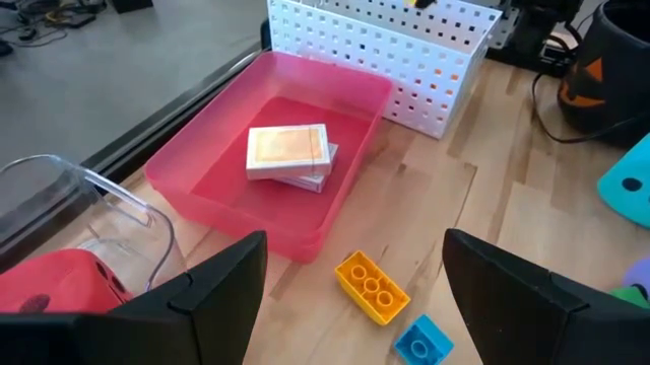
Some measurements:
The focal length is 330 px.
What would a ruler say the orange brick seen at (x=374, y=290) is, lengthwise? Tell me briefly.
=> 6.6 centimetres.
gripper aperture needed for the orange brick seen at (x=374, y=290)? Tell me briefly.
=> Approximately 3.8 centimetres.
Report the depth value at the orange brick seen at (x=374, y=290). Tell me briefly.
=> Roughly 29.3 centimetres from the viewpoint.
